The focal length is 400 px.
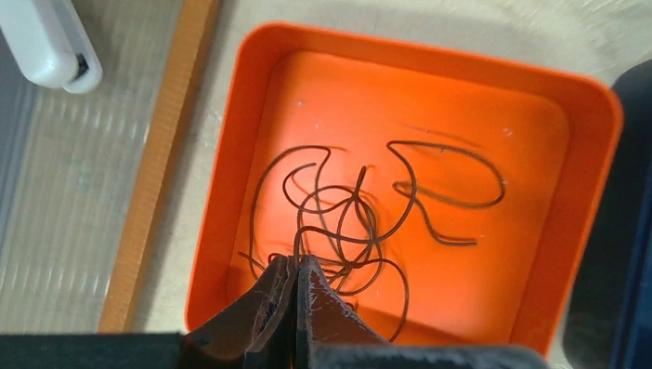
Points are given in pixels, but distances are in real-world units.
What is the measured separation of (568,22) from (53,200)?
36.4 centimetres

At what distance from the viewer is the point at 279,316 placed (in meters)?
0.086

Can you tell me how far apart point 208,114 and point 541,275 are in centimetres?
22.7

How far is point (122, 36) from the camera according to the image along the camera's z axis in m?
0.275

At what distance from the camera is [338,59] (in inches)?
9.92

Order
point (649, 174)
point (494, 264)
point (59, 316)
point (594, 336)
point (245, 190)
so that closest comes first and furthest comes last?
point (649, 174), point (594, 336), point (494, 264), point (245, 190), point (59, 316)

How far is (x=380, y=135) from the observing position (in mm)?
249

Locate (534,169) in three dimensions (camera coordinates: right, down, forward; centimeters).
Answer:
(12.1, -0.8, 23.2)

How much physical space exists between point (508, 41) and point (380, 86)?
0.254 feet

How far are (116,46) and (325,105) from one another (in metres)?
0.155

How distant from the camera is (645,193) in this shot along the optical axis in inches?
6.99

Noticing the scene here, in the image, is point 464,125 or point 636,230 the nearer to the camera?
point 636,230

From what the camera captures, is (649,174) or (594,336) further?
(594,336)

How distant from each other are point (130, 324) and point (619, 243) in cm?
29.9

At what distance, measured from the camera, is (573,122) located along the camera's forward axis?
223mm

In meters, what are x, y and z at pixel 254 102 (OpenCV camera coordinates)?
(-0.044, -0.050, 0.245)

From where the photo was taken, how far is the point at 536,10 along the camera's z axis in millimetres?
232

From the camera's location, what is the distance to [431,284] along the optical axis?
0.809 feet

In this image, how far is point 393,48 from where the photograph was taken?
20.3cm

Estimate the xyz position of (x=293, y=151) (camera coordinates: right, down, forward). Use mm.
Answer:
(-22, -21, 260)

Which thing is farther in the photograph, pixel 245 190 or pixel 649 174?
pixel 245 190

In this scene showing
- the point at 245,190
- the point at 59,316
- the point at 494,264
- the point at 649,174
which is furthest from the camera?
the point at 59,316

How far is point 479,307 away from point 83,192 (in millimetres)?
286
